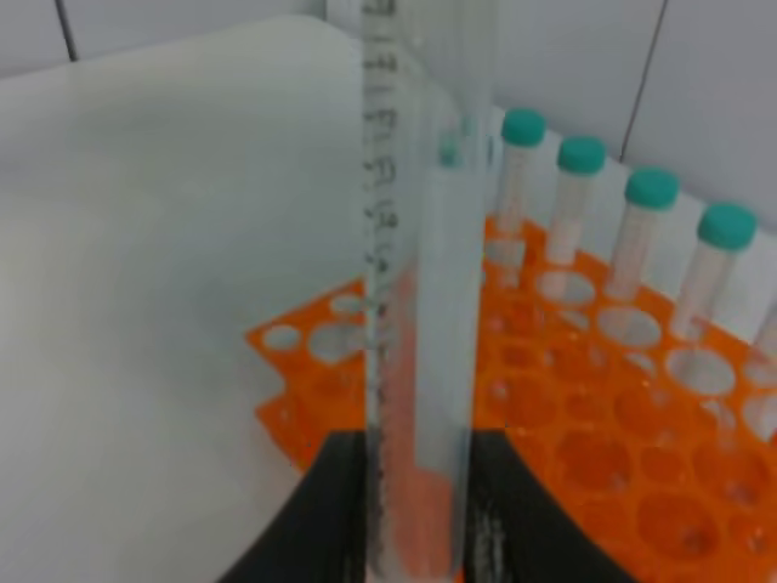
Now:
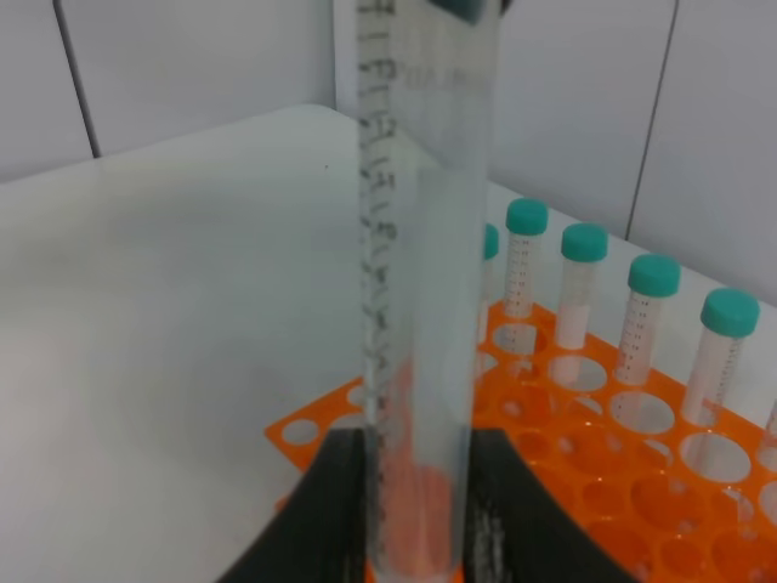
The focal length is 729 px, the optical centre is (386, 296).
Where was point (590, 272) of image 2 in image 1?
[585, 187]
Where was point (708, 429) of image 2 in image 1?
[695, 343]
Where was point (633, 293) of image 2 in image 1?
[628, 208]
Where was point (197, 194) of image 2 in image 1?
[179, 103]
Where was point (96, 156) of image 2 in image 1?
[73, 59]
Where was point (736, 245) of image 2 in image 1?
[731, 167]
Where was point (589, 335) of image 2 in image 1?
[580, 251]
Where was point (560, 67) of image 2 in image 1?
out of view
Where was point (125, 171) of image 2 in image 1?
[104, 77]
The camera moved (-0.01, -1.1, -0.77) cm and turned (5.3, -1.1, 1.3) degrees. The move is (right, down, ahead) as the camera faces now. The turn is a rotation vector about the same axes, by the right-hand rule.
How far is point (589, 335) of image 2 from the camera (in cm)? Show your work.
Match in image 1: (580, 251)
Lens distortion: small
Corrected for the turn = (580, 251) rotated by (-5.3, 1.1, -1.3) degrees = (594, 314)
Parallax in y = 314 - 335 = -21 px
Pixels from centre = 314 - 296 = 18 px
Depth = (focal length · move down - pixels from centre · move ahead) / parallax = (729 · (-1.1) - 18 · (-0.77)) / (-21) = (-801.9 - (-13.86)) / (-21) = -788.04 / (-21) = 37.5 cm
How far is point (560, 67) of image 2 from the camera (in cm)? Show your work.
Match in image 1: out of view, so can't triangulate
Depth ≈ 58.1 cm
